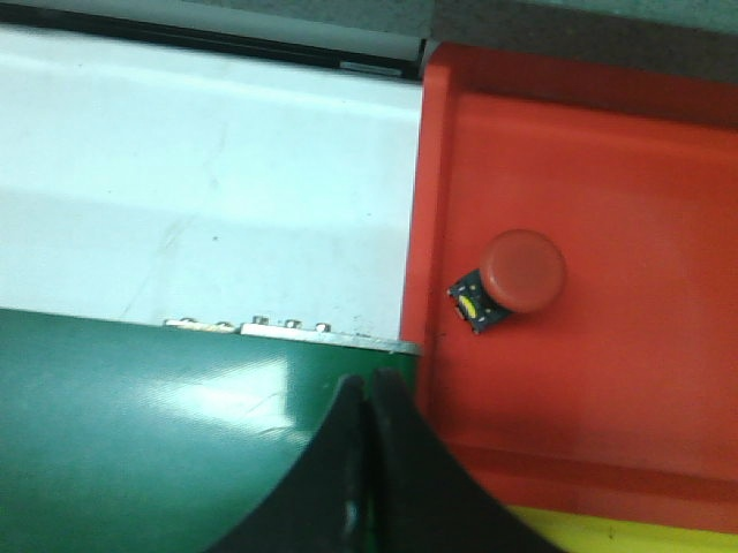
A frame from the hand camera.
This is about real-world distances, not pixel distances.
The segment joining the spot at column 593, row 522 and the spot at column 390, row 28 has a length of 273 mm.
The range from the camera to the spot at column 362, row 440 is 89 mm.
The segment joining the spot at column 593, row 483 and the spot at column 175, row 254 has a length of 246 mm.
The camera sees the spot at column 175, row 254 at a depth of 319 mm.
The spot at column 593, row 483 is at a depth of 274 mm.
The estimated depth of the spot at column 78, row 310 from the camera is 308 mm.
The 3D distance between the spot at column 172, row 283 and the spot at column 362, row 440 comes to 250 mm.
